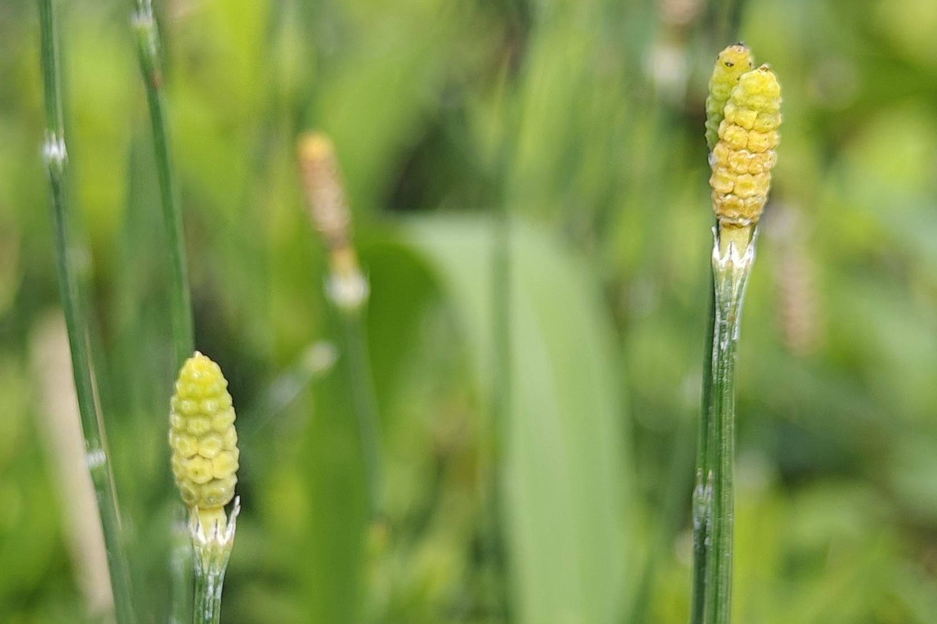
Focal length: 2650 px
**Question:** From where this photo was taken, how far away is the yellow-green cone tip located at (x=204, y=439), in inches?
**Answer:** 7.4 inches

